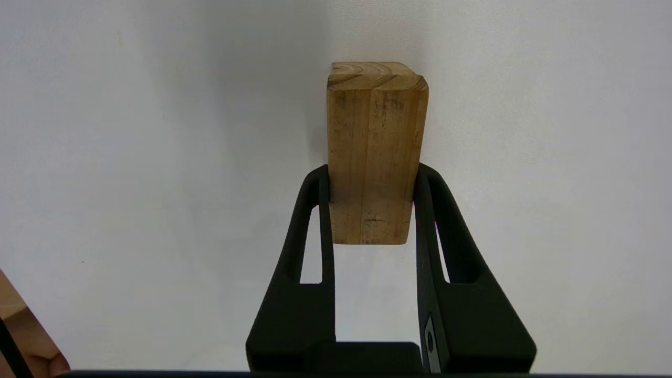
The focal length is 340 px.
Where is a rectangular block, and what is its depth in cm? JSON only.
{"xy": [376, 91], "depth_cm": 11.5}
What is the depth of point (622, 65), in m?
0.187
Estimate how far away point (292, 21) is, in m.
0.160
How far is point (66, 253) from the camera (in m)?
0.202
